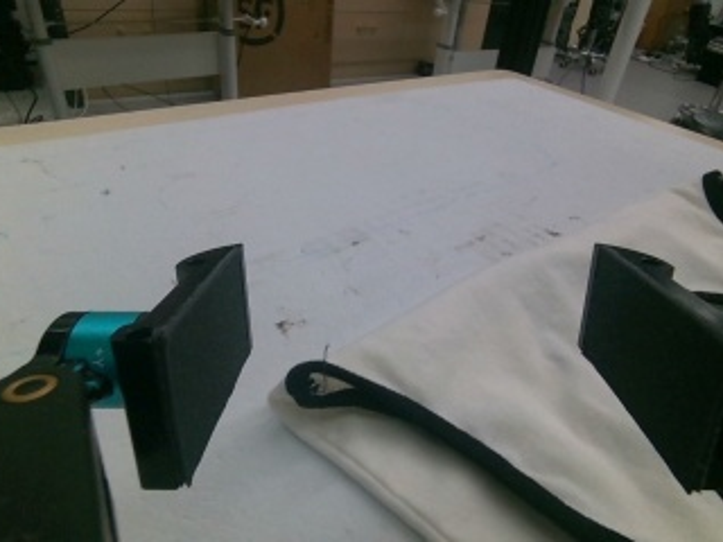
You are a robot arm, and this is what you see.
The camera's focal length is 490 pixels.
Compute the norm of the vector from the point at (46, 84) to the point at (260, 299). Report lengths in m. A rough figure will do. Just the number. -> 1.66
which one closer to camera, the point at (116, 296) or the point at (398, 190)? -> point at (116, 296)
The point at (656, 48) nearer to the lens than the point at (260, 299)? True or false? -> False
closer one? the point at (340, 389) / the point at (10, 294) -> point at (340, 389)
